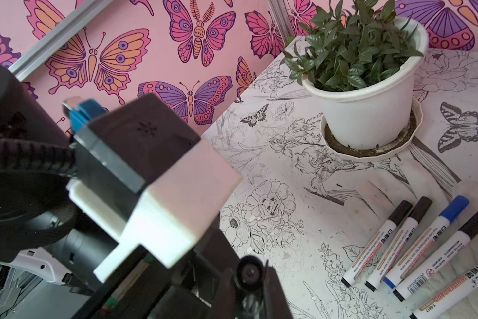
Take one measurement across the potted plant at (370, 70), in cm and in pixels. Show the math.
Actual size ≈ 20.5 cm
Edges: (327, 12), (407, 121)
Size in the image = sqrt((407 - 327)^2 + (121 - 12)^2) = 135 px
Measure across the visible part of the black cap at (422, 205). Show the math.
Actual size ≈ 3.3 cm
Edges: (414, 219), (428, 197)
Size in the image = sqrt((428 - 414)^2 + (219 - 197)^2) = 26 px
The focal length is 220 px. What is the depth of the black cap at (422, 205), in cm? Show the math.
Distance = focal length * actual size / size in the image = 220 * 3.3 / 26 = 27.9 cm
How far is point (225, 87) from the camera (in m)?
0.758
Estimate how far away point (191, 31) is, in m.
0.635
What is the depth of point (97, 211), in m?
0.077
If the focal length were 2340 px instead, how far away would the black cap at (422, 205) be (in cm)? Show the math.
Distance = focal length * actual size / size in the image = 2340 * 3.3 / 26 = 297.0 cm
